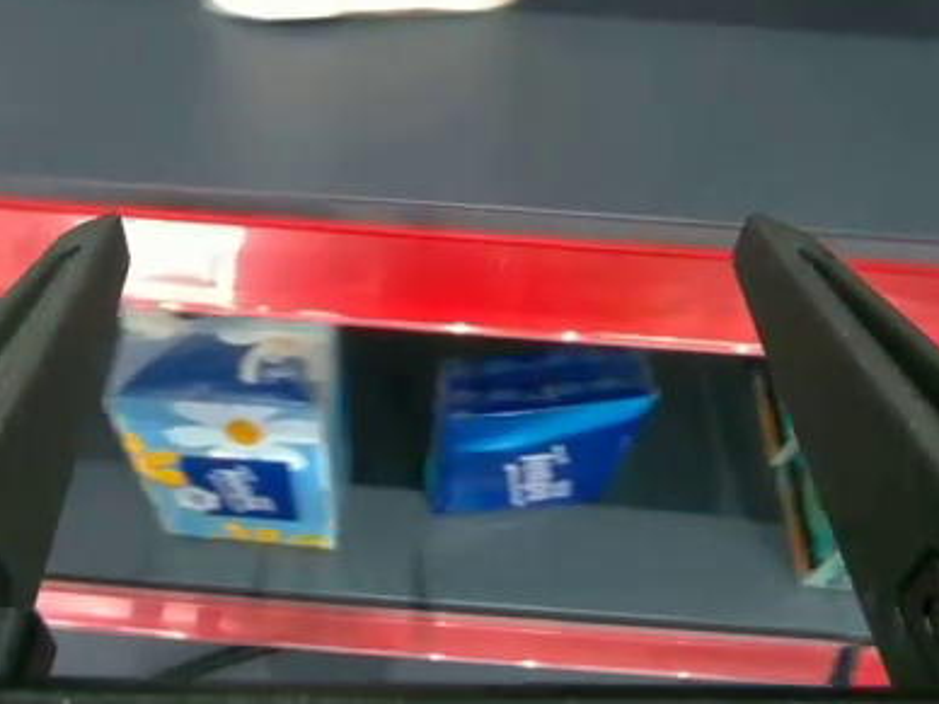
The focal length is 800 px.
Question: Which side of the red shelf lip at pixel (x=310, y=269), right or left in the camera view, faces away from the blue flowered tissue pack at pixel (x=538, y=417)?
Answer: left

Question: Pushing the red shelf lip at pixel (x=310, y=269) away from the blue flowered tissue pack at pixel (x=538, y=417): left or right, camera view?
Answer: left

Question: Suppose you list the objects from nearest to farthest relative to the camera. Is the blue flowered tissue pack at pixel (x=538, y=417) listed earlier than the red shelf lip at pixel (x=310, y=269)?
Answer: no

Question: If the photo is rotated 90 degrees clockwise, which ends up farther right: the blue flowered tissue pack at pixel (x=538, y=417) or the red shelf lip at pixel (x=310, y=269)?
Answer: the red shelf lip

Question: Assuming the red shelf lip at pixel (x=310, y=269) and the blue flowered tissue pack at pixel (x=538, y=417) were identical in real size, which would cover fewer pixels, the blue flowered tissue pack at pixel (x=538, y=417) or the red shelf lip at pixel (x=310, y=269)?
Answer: the blue flowered tissue pack

